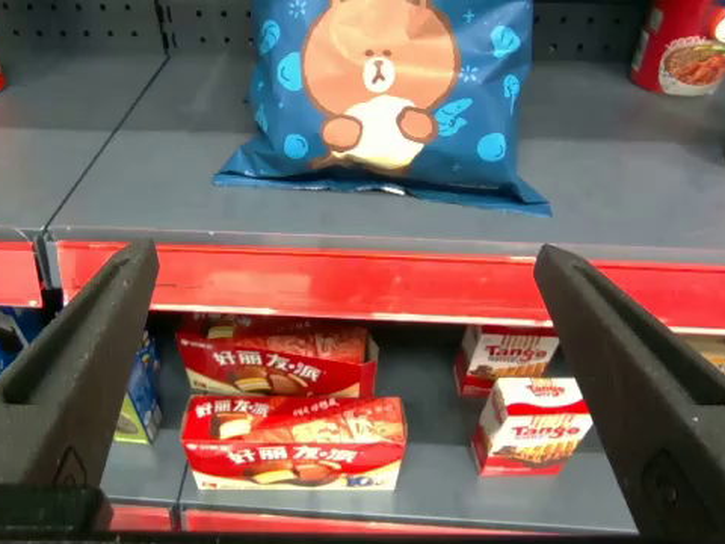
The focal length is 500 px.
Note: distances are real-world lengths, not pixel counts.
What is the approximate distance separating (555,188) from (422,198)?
9.4cm

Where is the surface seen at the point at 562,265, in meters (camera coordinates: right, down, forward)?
(0.045, -0.002, 0.115)

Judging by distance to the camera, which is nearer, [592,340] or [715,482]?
[715,482]

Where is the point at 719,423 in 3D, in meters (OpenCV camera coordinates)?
(0.053, 0.023, 0.078)

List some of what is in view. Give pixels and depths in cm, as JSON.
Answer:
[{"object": "shelf", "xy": [61, 166], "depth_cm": 32.5}]

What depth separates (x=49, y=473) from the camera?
66mm

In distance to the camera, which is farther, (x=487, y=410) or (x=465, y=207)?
(x=487, y=410)

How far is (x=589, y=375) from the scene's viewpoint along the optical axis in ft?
0.340

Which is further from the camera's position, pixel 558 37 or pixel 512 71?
pixel 558 37

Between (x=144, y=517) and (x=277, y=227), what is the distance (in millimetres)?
486

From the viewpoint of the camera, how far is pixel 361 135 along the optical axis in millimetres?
310

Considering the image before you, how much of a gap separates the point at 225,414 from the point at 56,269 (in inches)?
11.94

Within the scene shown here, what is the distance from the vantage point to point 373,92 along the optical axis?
1.010 ft

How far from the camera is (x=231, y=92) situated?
0.424 m

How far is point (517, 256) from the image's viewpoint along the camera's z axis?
0.292 metres

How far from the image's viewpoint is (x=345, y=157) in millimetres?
314

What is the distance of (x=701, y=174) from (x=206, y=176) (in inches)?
13.60

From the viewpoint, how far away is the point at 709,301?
1.013ft
